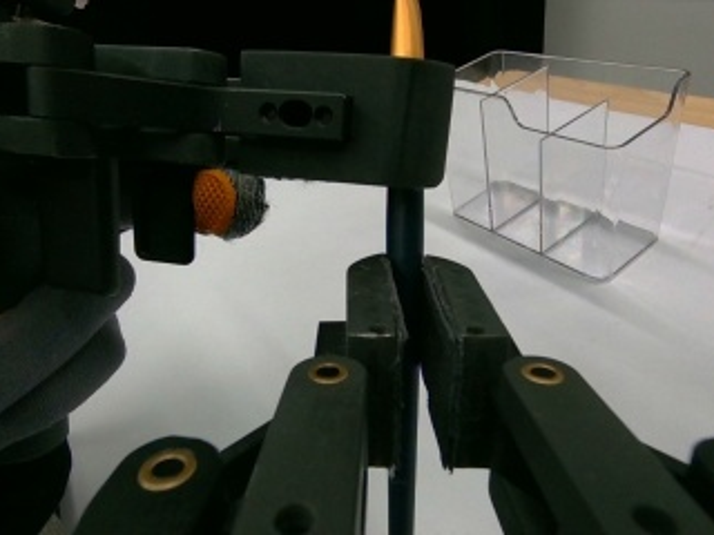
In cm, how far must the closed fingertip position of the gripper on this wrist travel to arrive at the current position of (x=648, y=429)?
16.0

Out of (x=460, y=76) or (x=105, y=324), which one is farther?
(x=460, y=76)

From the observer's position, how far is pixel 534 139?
25.9cm

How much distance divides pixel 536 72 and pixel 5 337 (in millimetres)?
307

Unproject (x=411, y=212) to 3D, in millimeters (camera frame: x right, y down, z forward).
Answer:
(12, -12, 105)

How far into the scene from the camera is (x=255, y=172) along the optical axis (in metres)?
0.09

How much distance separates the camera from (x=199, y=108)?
0.268 feet

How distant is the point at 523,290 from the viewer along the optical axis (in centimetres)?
28.6

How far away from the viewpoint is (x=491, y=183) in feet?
1.01

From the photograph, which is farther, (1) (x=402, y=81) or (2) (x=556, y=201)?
(2) (x=556, y=201)

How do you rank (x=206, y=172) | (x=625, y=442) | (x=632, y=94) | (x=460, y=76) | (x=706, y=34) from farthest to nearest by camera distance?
(x=706, y=34), (x=460, y=76), (x=632, y=94), (x=206, y=172), (x=625, y=442)

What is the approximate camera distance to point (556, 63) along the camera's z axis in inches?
11.49

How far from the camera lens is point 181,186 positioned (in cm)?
11.0

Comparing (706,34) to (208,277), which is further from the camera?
(706,34)

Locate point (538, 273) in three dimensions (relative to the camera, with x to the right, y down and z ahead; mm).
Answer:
(111, 3, 295)

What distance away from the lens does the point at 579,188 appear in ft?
0.82

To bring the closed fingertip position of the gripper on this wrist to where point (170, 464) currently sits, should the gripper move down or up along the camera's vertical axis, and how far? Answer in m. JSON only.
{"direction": "down", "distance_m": 0.018}

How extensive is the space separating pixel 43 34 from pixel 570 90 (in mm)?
292

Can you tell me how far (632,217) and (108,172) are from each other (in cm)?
26.1

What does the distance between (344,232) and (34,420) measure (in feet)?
0.92

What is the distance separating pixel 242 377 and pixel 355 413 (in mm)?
237

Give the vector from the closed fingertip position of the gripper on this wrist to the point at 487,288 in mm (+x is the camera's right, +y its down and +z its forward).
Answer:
(70, 6, 183)

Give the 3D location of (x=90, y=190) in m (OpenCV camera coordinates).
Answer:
(-0.051, -0.015, 0.093)

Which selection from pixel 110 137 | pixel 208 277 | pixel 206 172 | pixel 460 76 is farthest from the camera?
pixel 208 277

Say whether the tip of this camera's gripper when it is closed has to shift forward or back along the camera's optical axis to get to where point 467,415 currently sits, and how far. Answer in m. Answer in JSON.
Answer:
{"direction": "back", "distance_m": 0.033}

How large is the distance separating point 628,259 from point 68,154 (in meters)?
0.29

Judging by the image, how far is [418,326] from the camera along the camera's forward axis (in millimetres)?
99
